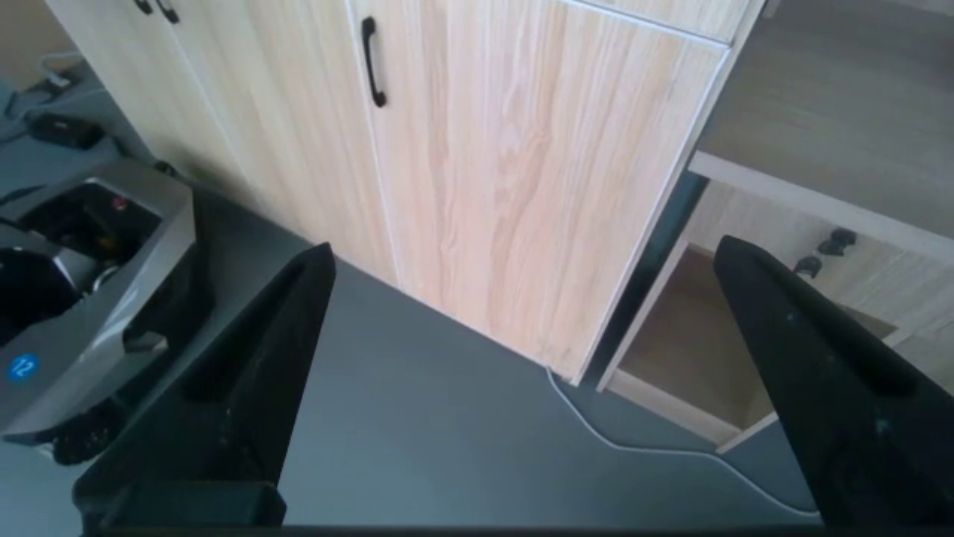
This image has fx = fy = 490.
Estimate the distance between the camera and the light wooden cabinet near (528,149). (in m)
about 0.637 meters
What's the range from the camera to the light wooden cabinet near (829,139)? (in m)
about 0.549 meters
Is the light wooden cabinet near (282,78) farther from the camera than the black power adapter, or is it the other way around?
the black power adapter
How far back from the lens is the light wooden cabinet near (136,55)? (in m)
about 0.934 meters
